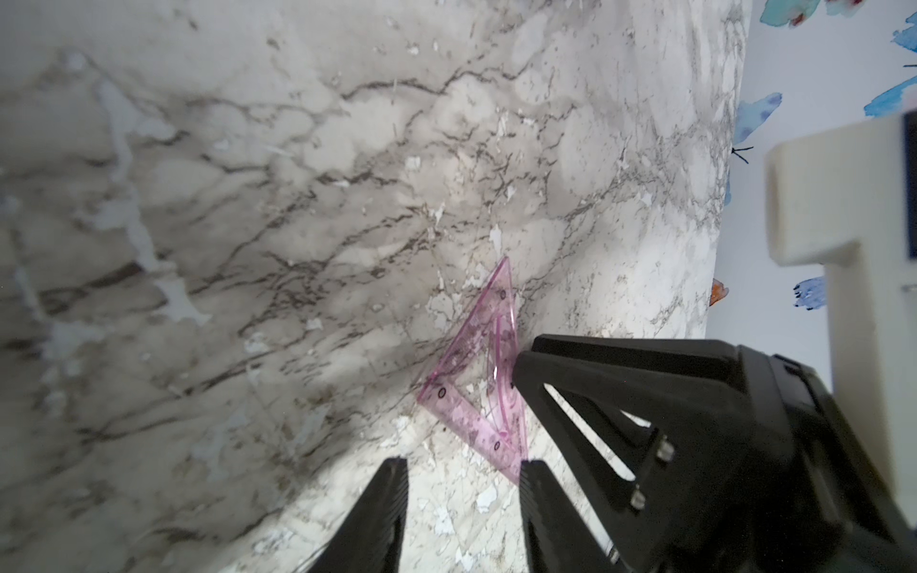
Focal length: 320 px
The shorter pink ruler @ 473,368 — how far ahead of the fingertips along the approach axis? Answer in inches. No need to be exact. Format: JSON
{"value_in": 2}
